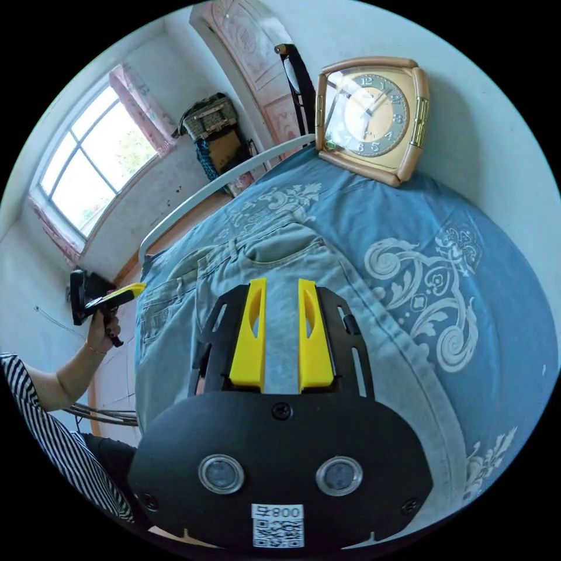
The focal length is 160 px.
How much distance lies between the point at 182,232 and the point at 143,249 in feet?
6.416

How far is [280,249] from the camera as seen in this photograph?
320 mm

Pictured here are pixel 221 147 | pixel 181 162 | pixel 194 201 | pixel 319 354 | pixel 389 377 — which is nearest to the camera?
pixel 319 354

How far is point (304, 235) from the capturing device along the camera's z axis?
1.013 feet

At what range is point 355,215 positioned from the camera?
13.19 inches

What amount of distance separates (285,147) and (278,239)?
1.625ft

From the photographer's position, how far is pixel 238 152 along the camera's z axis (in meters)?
1.703

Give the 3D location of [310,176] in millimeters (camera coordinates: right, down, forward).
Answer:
(100, -381, 494)

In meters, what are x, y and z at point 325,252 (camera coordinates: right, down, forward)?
(0.083, -0.063, 0.305)

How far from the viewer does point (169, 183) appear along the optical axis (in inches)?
85.95

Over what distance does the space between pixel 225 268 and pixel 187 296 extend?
14.2cm

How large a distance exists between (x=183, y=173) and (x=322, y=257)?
129.51 inches

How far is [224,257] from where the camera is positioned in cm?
35.9

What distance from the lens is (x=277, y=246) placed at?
321 millimetres

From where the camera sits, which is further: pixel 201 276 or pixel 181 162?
pixel 181 162

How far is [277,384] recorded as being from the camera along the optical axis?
220 millimetres

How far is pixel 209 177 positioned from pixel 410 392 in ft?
9.995

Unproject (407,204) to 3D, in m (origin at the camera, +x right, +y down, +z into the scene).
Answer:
(0.301, -0.194, 0.298)

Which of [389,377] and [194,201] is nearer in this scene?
[389,377]

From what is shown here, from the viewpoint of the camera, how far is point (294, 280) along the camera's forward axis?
30.0 centimetres

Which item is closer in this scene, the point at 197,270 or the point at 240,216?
the point at 197,270

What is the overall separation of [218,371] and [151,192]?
3.507 m

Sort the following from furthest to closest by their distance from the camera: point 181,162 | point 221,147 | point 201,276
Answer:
1. point 181,162
2. point 221,147
3. point 201,276
